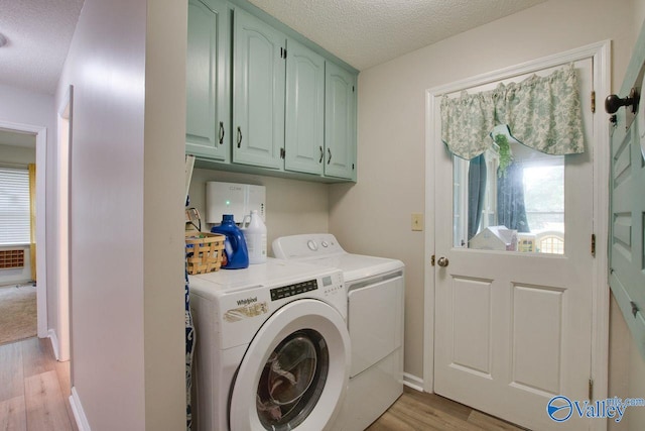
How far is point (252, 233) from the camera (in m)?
1.60
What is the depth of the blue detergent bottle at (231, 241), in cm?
147.1
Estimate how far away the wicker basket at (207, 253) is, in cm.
131.3
